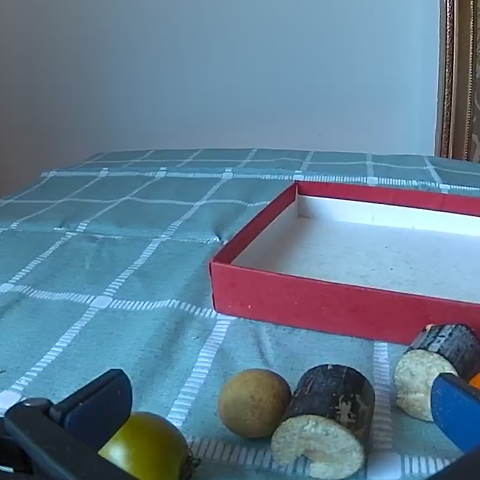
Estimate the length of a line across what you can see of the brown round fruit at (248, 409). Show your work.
Physical size ≈ 2.9 cm
Endpoints: (237, 434), (267, 370)
Apparent size = √((267 − 237)² + (434 − 370)²) = 71 px
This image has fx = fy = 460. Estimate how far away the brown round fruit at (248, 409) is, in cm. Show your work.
Distance from the camera = focal length × physical size ÷ apparent size = 460 × 2.9 ÷ 71 = 18.8 cm
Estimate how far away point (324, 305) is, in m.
0.241
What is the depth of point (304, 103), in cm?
88.2
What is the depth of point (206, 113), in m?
0.880
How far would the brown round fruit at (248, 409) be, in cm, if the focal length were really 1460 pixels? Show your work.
Distance from the camera = focal length × physical size ÷ apparent size = 1460 × 2.9 ÷ 71 = 59.6 cm
